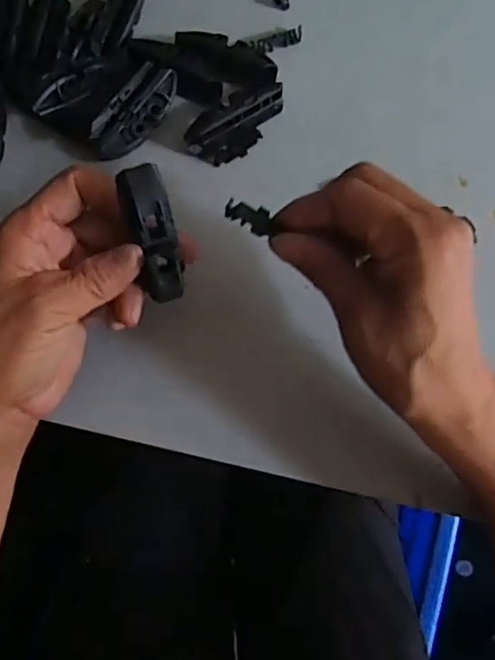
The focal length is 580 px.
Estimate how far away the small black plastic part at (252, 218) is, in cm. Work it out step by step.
Edges: (226, 204), (274, 232)
Real span ≈ 2.6 cm
Span in the image = √((274 − 226)² + (232 − 204)²) = 56 px
Depth = focal length × real span ÷ span in the image = 580 × 2.6 ÷ 56 = 26.9 cm
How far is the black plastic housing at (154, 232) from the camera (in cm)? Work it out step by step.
Edges: (135, 166), (167, 303)
Real span ≈ 6.6 cm
Span in the image = √((167 − 135)² + (303 − 166)²) = 141 px
Depth = focal length × real span ÷ span in the image = 580 × 6.6 ÷ 141 = 27.1 cm
